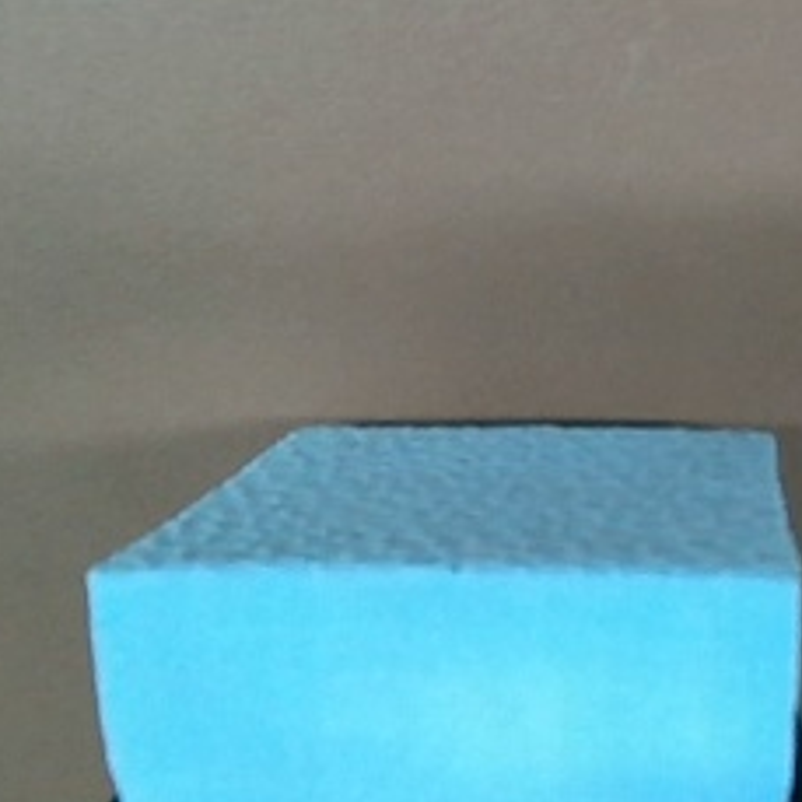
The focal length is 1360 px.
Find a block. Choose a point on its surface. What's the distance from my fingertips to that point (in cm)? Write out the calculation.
Where the fingertips would meet: pixel (511, 747), depth ≈ 16.4 cm
Block: pixel (446, 688), depth ≈ 11.3 cm
Forward = object depth − fingertip depth = 11.3 − 16.4 = -5.1 cm
Right of the fingertips ≈ -0.2 cm
Down from the fingertips ≈ -2.4 cm
Total distance = √(forward² + right² + down²) = √((-5.1)² + (-0.2)² + (-2.4)²) = 5.6 cm
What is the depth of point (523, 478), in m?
0.15
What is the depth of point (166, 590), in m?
0.11
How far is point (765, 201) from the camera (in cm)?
17.3
